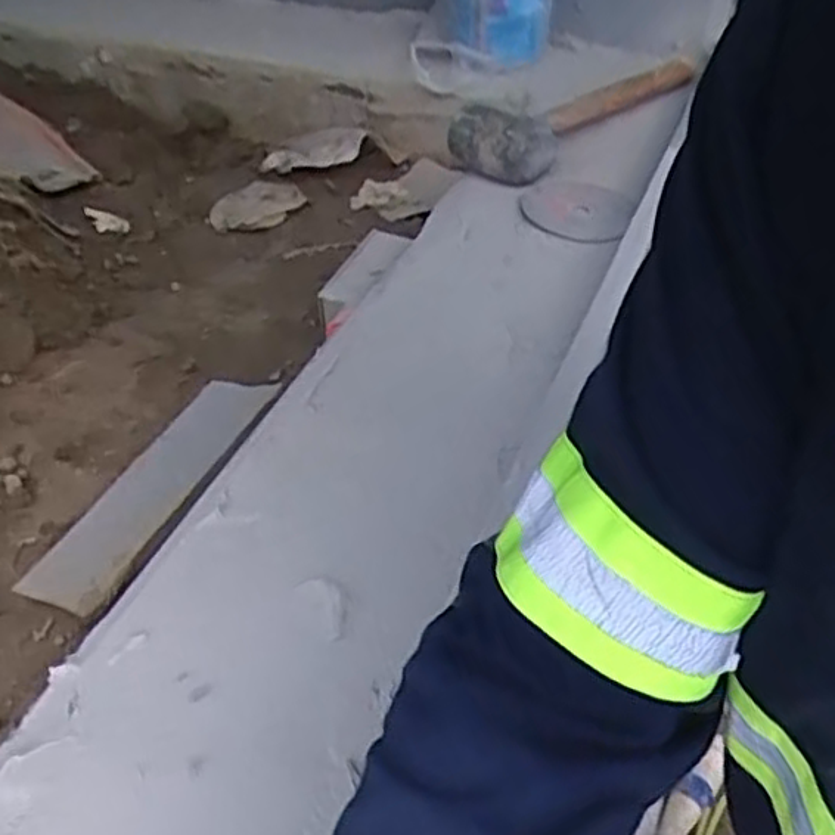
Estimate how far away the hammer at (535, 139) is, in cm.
91.7
